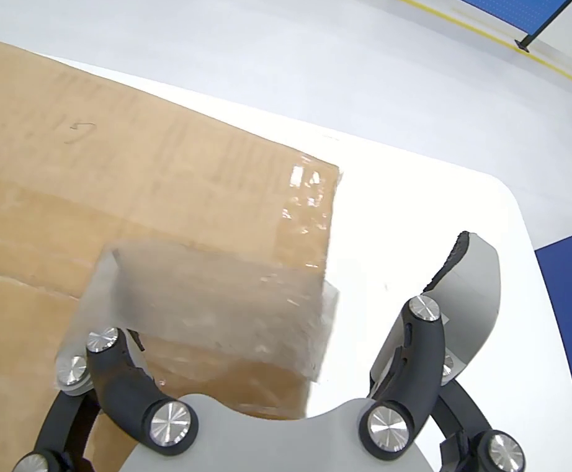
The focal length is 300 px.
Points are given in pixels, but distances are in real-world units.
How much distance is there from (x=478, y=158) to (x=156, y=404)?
202.4 centimetres

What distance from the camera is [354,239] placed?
375 mm

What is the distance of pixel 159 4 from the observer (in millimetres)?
1425

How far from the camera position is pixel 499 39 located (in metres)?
2.651

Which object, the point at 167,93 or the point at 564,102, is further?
the point at 564,102

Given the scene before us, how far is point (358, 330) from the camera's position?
32.7 cm

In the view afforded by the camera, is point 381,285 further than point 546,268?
No

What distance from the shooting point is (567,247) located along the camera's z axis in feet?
2.253

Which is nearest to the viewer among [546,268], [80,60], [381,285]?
[381,285]

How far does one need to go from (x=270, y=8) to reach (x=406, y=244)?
1.870 m

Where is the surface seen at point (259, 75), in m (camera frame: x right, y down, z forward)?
(-0.144, -0.762, 1.409)

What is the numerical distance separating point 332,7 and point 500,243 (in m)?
2.106

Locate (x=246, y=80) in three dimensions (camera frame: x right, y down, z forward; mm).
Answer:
(-200, -718, 1368)

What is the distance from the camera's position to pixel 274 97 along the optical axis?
1376 millimetres

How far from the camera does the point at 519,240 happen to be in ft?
1.553

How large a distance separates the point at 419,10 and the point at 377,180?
9.089 feet

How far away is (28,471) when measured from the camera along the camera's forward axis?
0.208ft

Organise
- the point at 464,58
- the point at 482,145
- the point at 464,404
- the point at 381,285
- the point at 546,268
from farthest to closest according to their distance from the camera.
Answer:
the point at 464,58, the point at 482,145, the point at 546,268, the point at 381,285, the point at 464,404

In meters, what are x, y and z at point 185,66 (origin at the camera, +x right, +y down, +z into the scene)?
(-0.462, -0.746, 1.300)

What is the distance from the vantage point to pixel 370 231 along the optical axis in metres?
0.387

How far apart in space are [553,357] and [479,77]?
247.0cm

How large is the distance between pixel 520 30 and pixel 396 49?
1.927 meters
